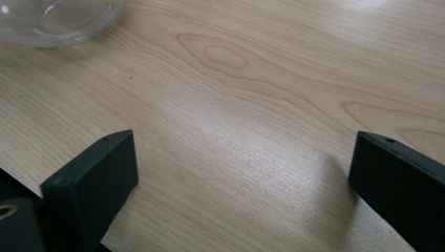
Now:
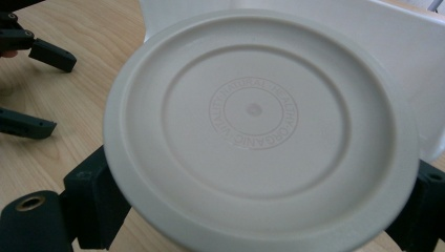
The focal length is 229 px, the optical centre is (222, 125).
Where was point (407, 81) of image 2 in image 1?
out of view
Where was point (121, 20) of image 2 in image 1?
out of view
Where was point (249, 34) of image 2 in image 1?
out of view
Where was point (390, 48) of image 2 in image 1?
out of view
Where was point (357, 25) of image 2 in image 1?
out of view
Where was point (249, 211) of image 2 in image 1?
out of view
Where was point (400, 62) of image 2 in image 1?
out of view
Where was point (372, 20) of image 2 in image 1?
out of view
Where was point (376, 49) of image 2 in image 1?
out of view
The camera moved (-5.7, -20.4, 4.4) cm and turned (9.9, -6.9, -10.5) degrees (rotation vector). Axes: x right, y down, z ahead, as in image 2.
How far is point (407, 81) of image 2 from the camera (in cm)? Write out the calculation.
Match in image 1: out of view, so can't triangulate
Depth: about 19.1 cm
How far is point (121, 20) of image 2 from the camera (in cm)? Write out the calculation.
Match in image 1: out of view, so can't triangulate
Depth: about 33.3 cm
